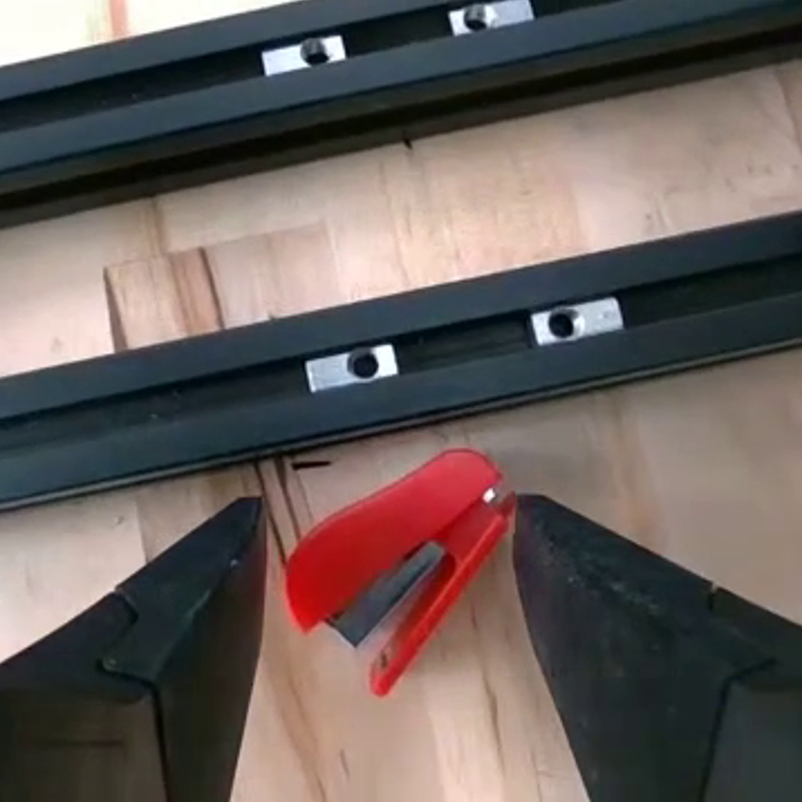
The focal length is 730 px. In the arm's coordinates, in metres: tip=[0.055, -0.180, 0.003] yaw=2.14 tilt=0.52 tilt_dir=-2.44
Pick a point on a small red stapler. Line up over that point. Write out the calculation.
Small red stapler: at (399, 565)
Going straight down, the gripper lands at: (401, 521)
Offset right in the image ≈ -0.001 m
Offset up in the image ≈ -0.007 m
Image right, in the arm's axes = (cos(yaw), sin(yaw)) = (cos(2.14), sin(2.14)) = (-0.539, 0.842)
Image up, in the arm's axes = (-sin(yaw), cos(yaw)) = (-0.842, -0.539)
Move = offset right × image right + offset up × image up = -0.001 × (-0.539, 0.842) + (-0.007) × (-0.842, -0.539) = (0.006, 0.003) m
Target = tip + move = (0.055, -0.180) + (0.006, 0.003) = (0.061, -0.177) m
Length of the move = √(0.006² + 0.003²) = 0.007 m
Lined up before moving (within 0.02 m)? 0.007 < 0.02, so yes
